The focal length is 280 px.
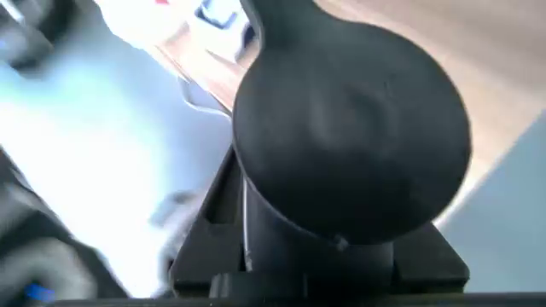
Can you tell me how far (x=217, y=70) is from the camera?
0.506 m

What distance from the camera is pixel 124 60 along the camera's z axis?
1.623m

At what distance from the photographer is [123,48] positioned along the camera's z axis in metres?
1.666

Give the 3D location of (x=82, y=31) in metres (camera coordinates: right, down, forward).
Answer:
(-1.246, -0.794, 1.815)

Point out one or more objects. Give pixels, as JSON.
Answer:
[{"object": "dark bottle", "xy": [350, 136]}]

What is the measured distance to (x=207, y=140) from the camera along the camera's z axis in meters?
1.289

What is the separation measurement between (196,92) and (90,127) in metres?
0.642

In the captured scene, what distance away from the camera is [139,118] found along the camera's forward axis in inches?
56.98

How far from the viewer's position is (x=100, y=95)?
157.3 centimetres

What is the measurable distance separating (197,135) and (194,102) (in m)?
0.188

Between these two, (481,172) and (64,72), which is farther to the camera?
(64,72)

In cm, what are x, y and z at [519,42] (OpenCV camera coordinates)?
(35.4, -15.8, 39.5)

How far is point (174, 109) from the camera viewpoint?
55.33 inches

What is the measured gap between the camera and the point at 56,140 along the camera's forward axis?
153.9cm

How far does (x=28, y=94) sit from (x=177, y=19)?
1.796 metres

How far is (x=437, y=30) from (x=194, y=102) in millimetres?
1154

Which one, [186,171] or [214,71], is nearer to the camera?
[214,71]

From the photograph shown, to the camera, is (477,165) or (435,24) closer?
(477,165)
